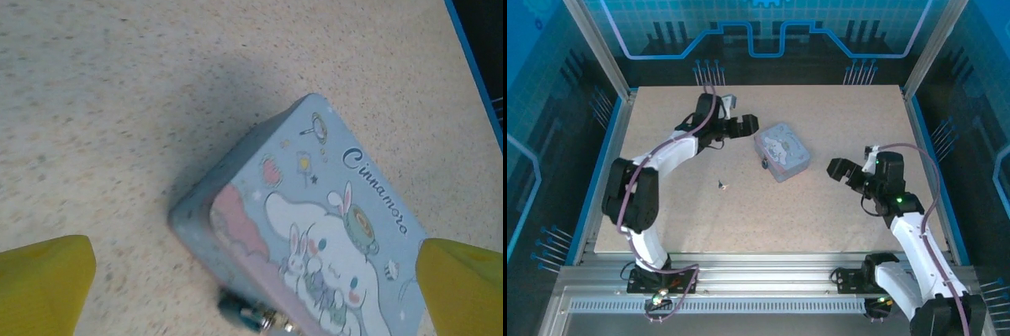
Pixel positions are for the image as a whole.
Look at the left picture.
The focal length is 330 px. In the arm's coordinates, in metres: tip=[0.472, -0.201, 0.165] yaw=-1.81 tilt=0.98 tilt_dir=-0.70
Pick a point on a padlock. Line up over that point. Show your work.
Padlock: pixel (246, 313)
Going straight down, the gripper lands at: (127, 256)
Gap right in the picture ≈ 0.073 m
Gap up in the picture ≈ -0.034 m
Picture right, in the arm's axes = (cos(yaw), sin(yaw)) = (cos(-1.81), sin(-1.81)) = (-0.237, -0.972)
Picture up, in the arm's axes = (-sin(yaw), cos(yaw)) = (0.972, -0.237)
Move = gap right × picture right + gap up × picture up = 0.073 × (-0.237, -0.972) + (-0.034) × (0.972, -0.237) = (-0.050, -0.063) m
Goal = tip + move = (0.472, -0.201) + (-0.050, -0.063) = (0.422, -0.264) m
Length of the move = √((-0.050)² + (-0.063)²) = 0.080 m
Lined up to begin with (within 0.02 m)? 0.080 ≥ 0.02, so no
